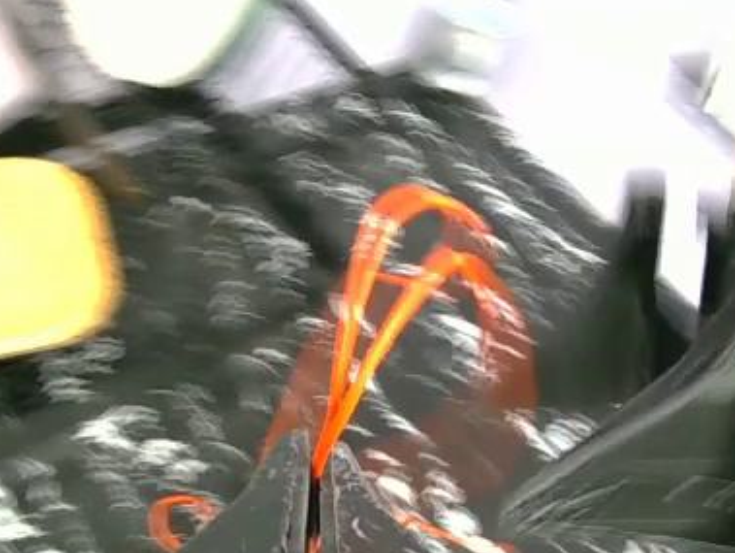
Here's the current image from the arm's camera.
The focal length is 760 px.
Operator: what's the real distance the spot at pixel (578,150) to the spot at pixel (84,216)
Measure in cm. Roughly is fine.
Robot: ~60 centimetres
Operator: What's the distance from my viewpoint to the spot at pixel (367,431), in cm? Roughly is fine.
Robot: ~66 centimetres
Operator: What is the distance between the camera and the spot at pixel (606,37), in cm? Roughly is fine.
Robot: ~88 centimetres
Operator: Can you estimate how far the spot at pixel (231,90) is from the spot at pixel (454,499), in cm? Roughly is fine.
Robot: ~49 centimetres
Operator: Depth estimate for the spot at pixel (231,90), please. Measure in cm. Roughly is fine.
Robot: ~84 centimetres
Operator: Next: the spot at pixel (578,150) or the spot at pixel (84,216), which is closer to the camera?
Robot: the spot at pixel (84,216)
Operator: Check whether the distance from the camera to the spot at pixel (204,379) is below 50 centimetres. Yes or no?
Robot: no
Operator: Give me the depth of the spot at pixel (454,499). Measure in cm. Roughly is fine.
Robot: ~64 centimetres
